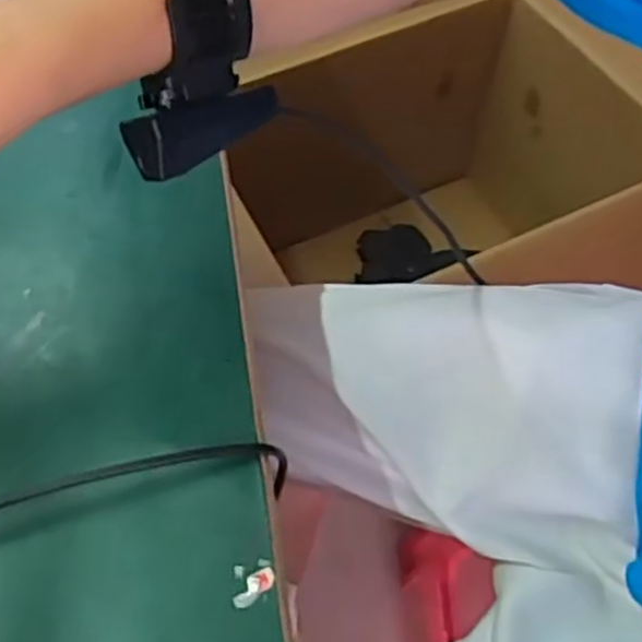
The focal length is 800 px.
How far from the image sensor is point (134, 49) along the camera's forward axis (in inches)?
11.89

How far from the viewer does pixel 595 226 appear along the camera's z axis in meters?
0.91

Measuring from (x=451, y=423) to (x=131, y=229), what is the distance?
0.22 metres

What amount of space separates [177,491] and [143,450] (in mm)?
30

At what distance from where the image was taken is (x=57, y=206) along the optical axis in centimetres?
44.3

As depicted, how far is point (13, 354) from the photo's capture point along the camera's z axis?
0.39 m

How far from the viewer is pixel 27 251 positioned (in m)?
0.42

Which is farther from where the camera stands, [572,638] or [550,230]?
[550,230]

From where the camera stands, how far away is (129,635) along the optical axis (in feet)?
1.06

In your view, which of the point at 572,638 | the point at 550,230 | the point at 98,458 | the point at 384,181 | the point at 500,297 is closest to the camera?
the point at 98,458

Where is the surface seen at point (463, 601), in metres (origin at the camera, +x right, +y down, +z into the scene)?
(0.139, 0.276, 0.846)

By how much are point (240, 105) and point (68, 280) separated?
135mm

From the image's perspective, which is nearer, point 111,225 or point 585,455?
point 111,225

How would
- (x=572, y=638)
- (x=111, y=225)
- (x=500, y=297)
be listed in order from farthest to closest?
(x=500, y=297) → (x=572, y=638) → (x=111, y=225)

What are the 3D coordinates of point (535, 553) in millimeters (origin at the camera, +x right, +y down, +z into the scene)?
(131, 141, 524)

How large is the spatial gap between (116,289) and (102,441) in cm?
8.0

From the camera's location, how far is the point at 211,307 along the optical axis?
0.40 metres

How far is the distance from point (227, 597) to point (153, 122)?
0.649ft

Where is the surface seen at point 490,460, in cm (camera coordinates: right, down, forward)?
(10.0, 8.1, 49.9)

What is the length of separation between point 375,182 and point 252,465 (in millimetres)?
1062

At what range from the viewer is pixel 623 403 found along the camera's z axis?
1.646 feet

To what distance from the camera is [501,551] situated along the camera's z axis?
0.52 meters
